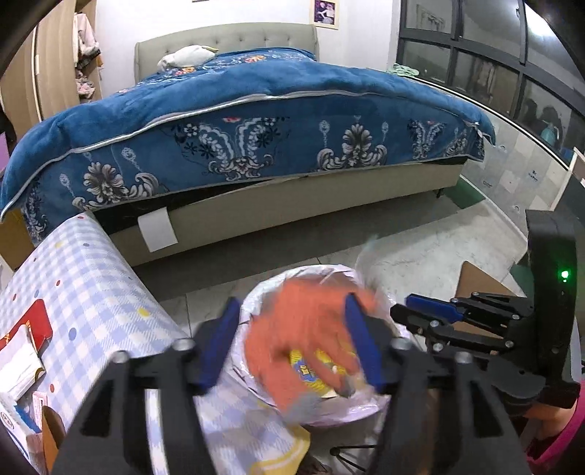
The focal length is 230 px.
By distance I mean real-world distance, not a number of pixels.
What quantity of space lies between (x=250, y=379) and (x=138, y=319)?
0.160 meters

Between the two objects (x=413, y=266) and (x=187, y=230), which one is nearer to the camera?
(x=187, y=230)

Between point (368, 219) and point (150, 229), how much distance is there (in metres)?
0.806

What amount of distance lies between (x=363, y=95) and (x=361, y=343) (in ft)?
1.737

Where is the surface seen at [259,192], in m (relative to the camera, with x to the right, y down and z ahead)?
(-0.081, -0.139, 0.554)

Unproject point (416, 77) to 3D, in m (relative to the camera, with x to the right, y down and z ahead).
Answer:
(1.128, -1.540, 1.372)

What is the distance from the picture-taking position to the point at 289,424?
0.501 feet

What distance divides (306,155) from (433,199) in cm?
96.7

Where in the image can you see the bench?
[91,292]

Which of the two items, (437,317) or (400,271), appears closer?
(437,317)

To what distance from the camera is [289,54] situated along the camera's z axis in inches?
57.45

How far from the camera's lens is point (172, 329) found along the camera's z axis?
21.0cm

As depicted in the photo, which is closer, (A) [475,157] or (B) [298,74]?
(B) [298,74]

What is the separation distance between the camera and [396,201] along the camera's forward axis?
1.024m

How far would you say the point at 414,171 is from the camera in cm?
73.6

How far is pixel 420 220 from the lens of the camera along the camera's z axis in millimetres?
936

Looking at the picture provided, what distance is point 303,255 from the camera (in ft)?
2.538

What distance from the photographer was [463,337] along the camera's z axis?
0.343 feet
